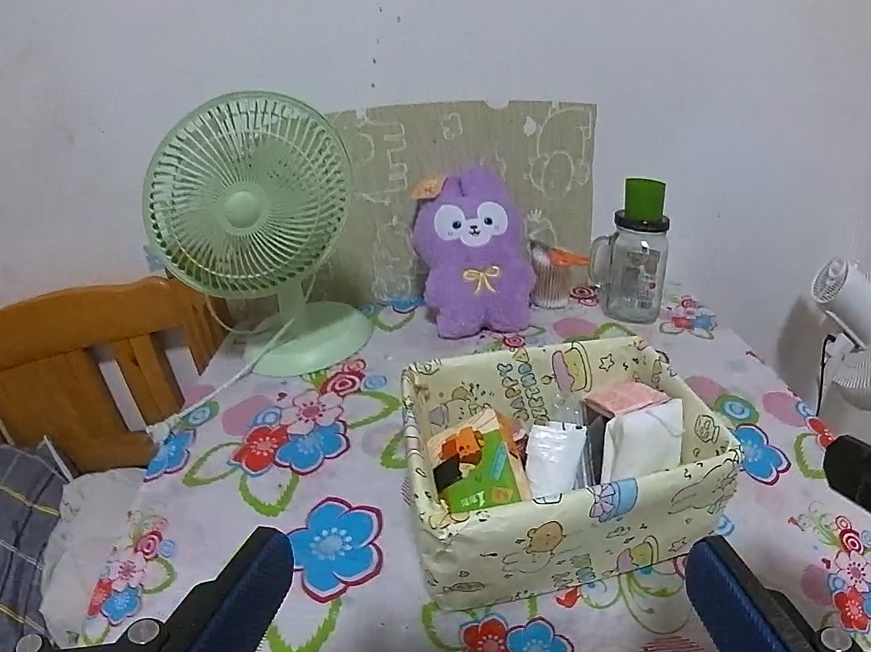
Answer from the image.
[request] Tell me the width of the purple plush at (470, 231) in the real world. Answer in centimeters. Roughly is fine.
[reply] 12 cm
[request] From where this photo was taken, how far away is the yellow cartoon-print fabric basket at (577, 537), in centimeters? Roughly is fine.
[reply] 25 cm
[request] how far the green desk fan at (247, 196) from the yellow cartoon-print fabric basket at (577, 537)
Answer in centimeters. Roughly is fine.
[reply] 39 cm
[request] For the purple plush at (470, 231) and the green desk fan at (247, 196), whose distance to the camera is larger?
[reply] the purple plush
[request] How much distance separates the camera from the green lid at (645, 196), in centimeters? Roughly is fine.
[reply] 52 cm
